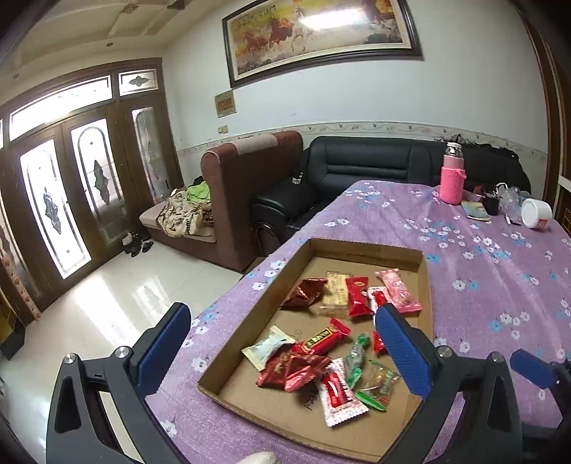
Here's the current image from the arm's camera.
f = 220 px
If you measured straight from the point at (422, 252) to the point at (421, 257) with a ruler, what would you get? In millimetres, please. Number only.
8
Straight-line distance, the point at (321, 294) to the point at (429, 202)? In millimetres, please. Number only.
483
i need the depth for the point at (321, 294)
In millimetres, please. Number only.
297
